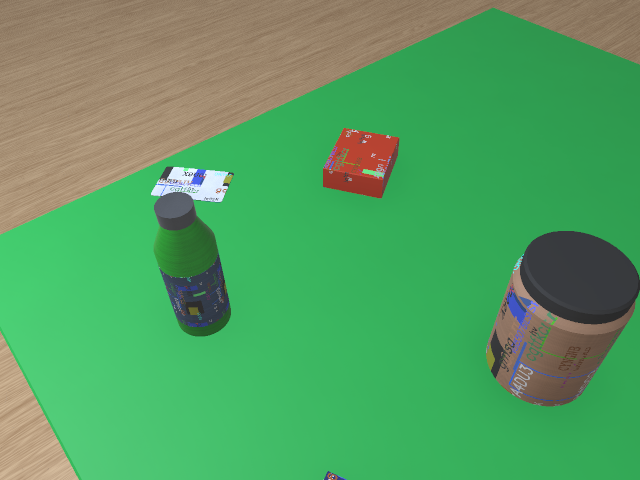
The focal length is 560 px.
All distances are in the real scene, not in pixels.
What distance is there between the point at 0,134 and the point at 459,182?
1988 mm

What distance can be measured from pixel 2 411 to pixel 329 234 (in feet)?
3.61

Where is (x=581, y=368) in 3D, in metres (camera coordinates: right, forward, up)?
(0.192, 0.408, -0.094)

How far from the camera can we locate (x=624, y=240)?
58.2 centimetres

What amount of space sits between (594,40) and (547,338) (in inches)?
100.27

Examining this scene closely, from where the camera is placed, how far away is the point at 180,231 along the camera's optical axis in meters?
0.43

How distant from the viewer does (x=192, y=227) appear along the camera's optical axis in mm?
433

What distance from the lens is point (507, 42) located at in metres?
0.89

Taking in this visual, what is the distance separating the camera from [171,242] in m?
0.43

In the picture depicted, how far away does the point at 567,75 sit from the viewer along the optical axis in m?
0.81

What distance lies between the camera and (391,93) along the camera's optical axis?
2.591 feet

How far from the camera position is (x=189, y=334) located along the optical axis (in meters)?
0.51

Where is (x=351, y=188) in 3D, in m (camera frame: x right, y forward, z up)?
(0.036, 0.637, 0.059)

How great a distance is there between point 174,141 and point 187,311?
1.65m

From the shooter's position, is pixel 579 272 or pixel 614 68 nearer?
pixel 579 272

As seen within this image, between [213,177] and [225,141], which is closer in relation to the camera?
[213,177]

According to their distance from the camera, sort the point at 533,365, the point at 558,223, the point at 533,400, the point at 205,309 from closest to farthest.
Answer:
1. the point at 533,365
2. the point at 533,400
3. the point at 205,309
4. the point at 558,223
